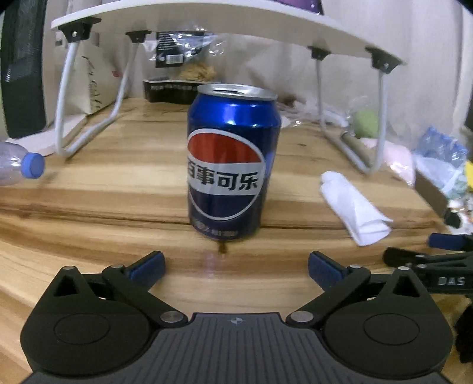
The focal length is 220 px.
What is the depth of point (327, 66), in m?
0.53
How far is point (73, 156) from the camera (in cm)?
25.9
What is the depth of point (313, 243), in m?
0.18
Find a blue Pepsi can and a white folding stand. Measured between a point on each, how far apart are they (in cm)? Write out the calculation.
Blue Pepsi can: pixel (233, 127), depth ~ 12.2 cm
White folding stand: pixel (268, 19), depth ~ 18.2 cm
Gap in the image plane ~ 16.3 cm
Depth gap = 18.2 - 12.2 = 6.0 cm
Total distance = sqrt(gap in the image plane**2 + depth gap**2) = sqrt(16.3**2 + 6.0**2) = 17.4 cm
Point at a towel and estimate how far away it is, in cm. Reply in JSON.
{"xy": [360, 216], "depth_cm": 20.1}
